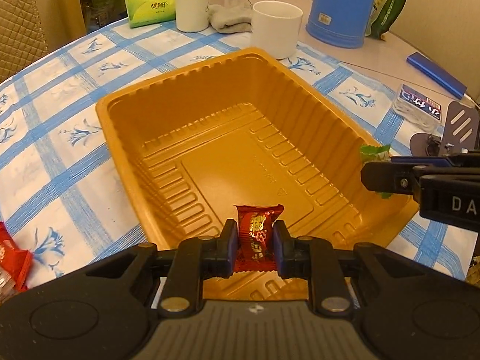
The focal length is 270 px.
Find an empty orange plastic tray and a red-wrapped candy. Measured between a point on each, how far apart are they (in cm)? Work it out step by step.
Empty orange plastic tray: at (123, 118), depth ~ 27.1 cm
Red-wrapped candy: at (257, 239), depth ~ 13.9 cm
Gap across the image ~ 16.8 cm
Depth gap = 27.1 - 13.9 = 13.2 cm
Straight-line distance = sqrt(gap across the image**2 + depth gap**2) = sqrt(16.8**2 + 13.2**2) = 21.4 cm
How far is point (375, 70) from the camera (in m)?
0.470
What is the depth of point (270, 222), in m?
0.145
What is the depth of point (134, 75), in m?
0.392
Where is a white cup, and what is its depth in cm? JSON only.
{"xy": [276, 28], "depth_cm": 39.3}
